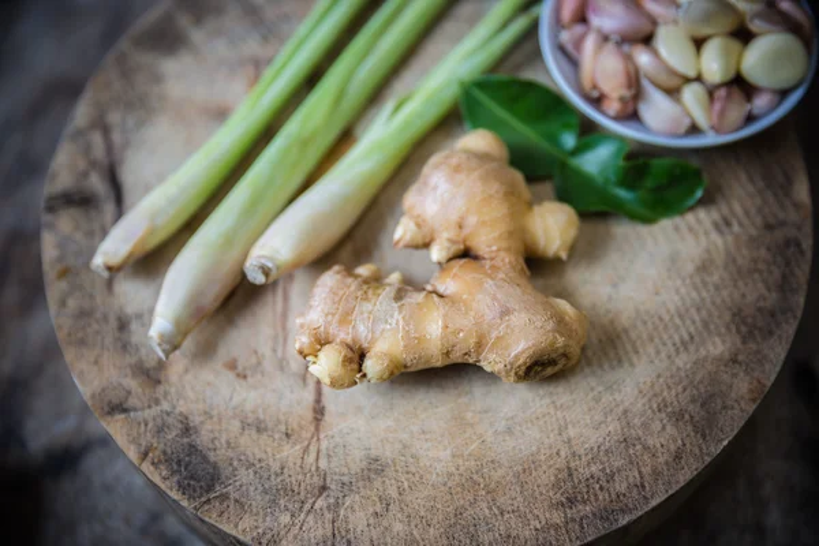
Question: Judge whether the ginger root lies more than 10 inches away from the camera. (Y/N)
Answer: Y

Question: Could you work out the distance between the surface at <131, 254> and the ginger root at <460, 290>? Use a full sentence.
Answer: The segment joining the surface at <131, 254> and the ginger root at <460, 290> has a length of 4.8 inches.

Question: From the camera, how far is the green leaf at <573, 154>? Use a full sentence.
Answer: From the viewpoint of this photo, the green leaf at <573, 154> is 17.0 inches away.

